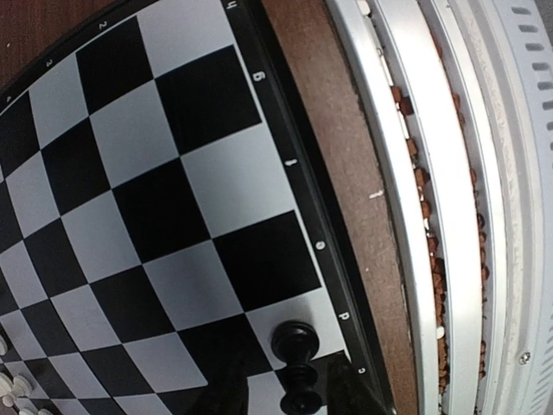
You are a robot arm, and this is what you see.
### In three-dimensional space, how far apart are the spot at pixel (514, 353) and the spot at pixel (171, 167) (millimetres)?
221 mm.

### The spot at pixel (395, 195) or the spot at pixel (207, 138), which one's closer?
The spot at pixel (207, 138).

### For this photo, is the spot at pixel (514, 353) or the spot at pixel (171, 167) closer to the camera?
The spot at pixel (171, 167).

